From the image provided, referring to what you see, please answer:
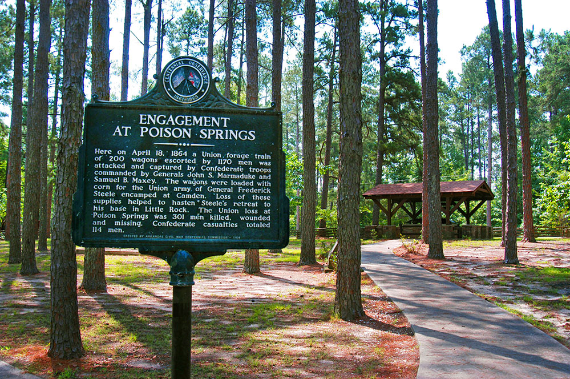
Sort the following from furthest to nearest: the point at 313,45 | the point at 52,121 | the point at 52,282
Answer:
1. the point at 52,121
2. the point at 313,45
3. the point at 52,282

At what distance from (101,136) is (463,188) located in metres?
23.2

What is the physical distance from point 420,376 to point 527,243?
57.4ft

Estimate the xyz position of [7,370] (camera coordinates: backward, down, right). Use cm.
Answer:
(-462, 186, -286)

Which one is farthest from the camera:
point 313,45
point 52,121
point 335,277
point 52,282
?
point 52,121

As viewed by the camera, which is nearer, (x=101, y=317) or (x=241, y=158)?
(x=241, y=158)

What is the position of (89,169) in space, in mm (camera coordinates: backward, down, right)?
(-3807, -172, -1662)

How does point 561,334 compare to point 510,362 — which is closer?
point 510,362

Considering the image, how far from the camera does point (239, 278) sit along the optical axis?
11.7 metres

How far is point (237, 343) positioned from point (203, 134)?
9.53ft

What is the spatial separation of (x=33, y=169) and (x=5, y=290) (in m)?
4.24

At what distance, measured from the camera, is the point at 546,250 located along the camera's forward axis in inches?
647

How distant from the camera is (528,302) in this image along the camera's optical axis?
25.5 feet

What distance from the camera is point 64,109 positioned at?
5.27 meters

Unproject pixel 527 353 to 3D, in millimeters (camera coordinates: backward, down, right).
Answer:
(-4766, 1738, 2578)

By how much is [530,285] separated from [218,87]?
2481 centimetres

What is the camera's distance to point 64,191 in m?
5.21

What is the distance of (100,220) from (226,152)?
121cm

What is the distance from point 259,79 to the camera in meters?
49.3

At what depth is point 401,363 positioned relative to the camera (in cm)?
474

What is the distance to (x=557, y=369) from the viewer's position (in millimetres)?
4242

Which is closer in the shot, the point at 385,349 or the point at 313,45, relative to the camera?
the point at 385,349

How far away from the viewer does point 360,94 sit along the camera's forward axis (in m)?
7.11
